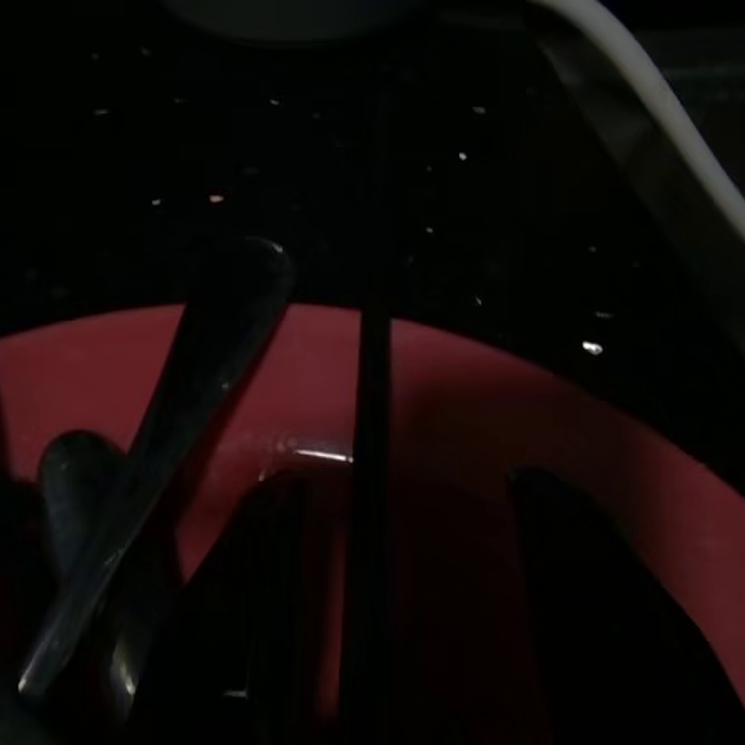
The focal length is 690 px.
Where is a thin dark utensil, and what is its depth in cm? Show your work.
Pixel: (236, 304)
Edges: (41, 694), (266, 243)
Size in pixels = √((266 - 41)² + (694 - 243)²) = 504 px
Real size ≈ 9.1 cm
Distance from the camera = focal length · real size / size in pixels = 690 · 9.1 / 504 = 12.5 cm
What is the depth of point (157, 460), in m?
0.120
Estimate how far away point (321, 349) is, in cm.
13.7
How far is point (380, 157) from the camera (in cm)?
20.8
